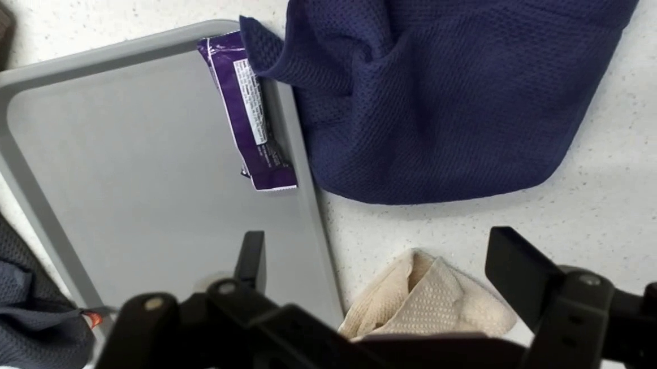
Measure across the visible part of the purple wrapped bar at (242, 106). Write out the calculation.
Actual span ≈ 14.5 cm
Edge pixels: (215, 36), (274, 189)
Apparent span = sqrt((274 - 215)^2 + (189 - 36)^2) = 164 px
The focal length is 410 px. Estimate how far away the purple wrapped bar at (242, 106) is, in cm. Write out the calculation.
Depth = focal length * actual span / apparent span = 410 * 14.5 / 164 = 36.2 cm
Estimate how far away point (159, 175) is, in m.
0.415
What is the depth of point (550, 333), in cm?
8.6
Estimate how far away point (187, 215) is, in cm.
43.4
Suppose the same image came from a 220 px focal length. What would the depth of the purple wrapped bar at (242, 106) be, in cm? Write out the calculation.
Depth = focal length * actual span / apparent span = 220 * 14.5 / 164 = 19.5 cm
